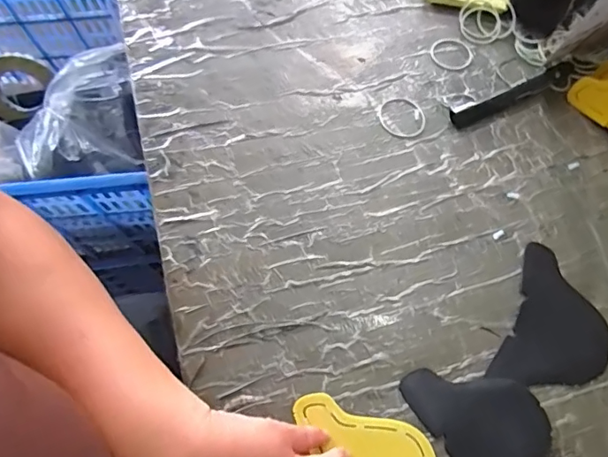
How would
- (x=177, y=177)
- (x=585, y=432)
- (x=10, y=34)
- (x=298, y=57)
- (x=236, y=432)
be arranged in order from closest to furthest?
(x=236, y=432)
(x=585, y=432)
(x=177, y=177)
(x=298, y=57)
(x=10, y=34)

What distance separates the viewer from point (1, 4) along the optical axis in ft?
2.859

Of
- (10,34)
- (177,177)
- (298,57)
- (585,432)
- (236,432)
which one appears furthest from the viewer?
(10,34)

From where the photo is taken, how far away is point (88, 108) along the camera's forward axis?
0.831 meters

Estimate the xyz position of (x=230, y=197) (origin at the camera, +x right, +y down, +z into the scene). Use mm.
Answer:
(-63, -28, 454)

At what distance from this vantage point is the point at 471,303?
16.23 inches

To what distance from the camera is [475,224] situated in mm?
440

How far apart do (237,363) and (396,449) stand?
0.139 meters

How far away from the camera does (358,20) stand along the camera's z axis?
0.530 m

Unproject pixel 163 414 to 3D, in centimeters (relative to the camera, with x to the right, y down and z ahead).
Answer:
(-8.2, 11.1, 31.0)

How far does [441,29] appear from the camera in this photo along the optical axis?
0.517m

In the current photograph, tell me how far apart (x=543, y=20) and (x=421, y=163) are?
211 mm

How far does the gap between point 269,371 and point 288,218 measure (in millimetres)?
132

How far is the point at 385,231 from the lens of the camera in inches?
17.30

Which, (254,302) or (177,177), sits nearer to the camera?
(254,302)

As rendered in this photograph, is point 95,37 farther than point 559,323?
Yes

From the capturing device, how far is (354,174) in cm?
46.0

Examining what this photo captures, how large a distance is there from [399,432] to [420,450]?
20mm

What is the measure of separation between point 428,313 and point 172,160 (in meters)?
0.265

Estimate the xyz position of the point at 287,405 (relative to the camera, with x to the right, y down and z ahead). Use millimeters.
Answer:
(-11, 136, 387)

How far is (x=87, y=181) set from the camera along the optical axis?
66.0 centimetres

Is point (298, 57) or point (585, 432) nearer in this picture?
point (585, 432)

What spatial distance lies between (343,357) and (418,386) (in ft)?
0.210
